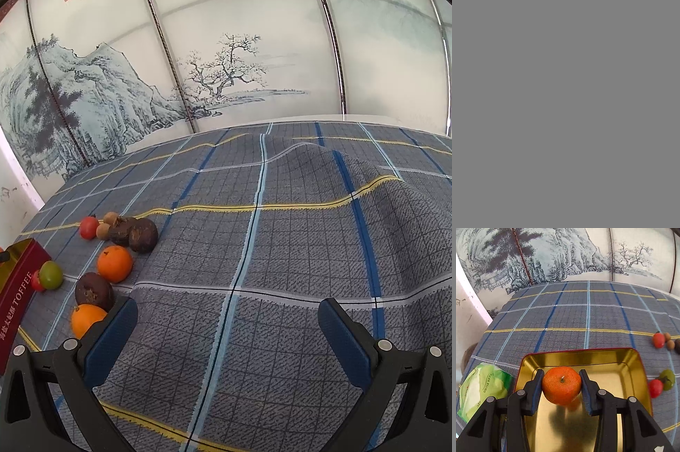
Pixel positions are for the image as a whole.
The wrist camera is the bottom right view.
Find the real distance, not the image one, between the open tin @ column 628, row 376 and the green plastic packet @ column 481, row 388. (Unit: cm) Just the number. 23.7
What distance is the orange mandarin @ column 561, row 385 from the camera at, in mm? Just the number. 86
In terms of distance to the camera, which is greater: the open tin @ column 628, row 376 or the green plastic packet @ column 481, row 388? open tin
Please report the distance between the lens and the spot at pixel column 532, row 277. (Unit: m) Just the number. 0.531
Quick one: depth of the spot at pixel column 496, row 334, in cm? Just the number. 28.0
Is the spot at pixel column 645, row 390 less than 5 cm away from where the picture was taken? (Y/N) N
